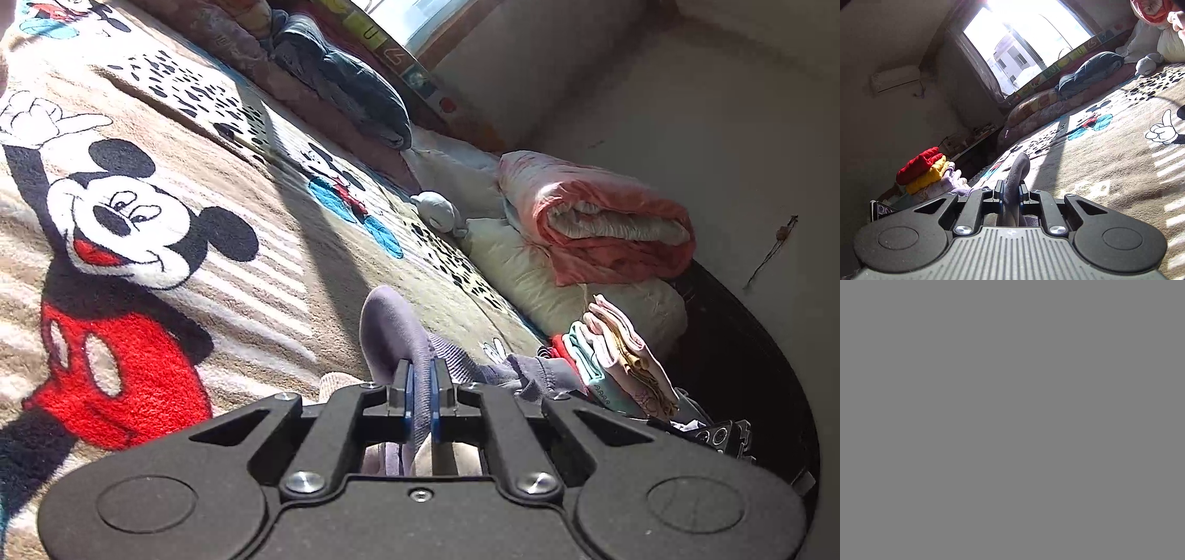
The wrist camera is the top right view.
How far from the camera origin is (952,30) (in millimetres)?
1651

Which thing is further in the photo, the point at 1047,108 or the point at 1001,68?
the point at 1001,68

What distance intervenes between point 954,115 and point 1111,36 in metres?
2.30

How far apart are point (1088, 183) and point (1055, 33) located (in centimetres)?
162.2

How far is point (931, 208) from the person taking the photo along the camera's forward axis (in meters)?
0.07

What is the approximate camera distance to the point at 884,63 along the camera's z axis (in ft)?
4.99

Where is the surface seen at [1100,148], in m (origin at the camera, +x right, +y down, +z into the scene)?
(0.206, 0.006, 0.328)

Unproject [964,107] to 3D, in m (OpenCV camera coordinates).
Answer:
(-0.683, -0.566, 2.252)

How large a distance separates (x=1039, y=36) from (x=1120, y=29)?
85.7 centimetres

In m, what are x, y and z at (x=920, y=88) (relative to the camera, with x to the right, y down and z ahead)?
(-1.405, -0.882, 2.110)

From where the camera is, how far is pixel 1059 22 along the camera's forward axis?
48.07 inches

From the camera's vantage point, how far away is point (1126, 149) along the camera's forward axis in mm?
246

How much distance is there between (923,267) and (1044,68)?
1.76 metres

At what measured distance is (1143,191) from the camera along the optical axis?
14.4 centimetres

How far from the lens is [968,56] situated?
5.484ft

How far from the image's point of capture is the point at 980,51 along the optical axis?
5.802 ft

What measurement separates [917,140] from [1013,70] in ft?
4.89

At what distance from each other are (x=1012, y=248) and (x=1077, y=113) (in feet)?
2.95

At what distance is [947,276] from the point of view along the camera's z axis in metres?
0.03

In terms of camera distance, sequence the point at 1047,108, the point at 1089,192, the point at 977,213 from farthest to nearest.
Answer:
the point at 1047,108, the point at 1089,192, the point at 977,213

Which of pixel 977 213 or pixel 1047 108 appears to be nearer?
pixel 977 213

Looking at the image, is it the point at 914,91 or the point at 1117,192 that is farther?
the point at 914,91

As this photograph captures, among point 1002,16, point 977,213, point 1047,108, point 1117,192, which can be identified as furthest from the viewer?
point 1002,16
